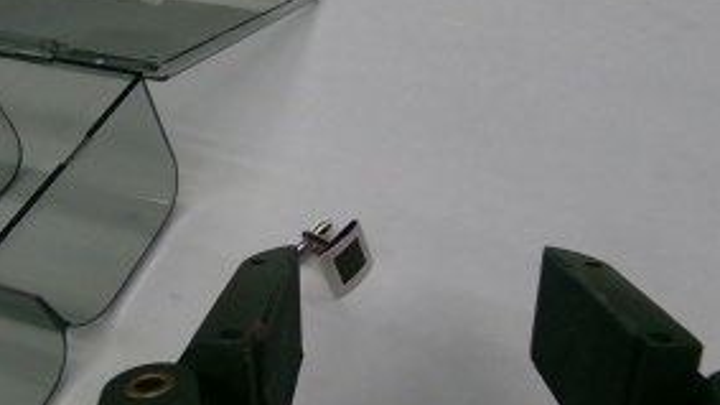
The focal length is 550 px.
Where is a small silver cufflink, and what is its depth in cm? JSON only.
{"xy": [342, 250], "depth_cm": 14.9}
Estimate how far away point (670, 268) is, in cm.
15.8
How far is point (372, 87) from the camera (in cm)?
20.8
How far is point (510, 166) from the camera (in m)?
0.182
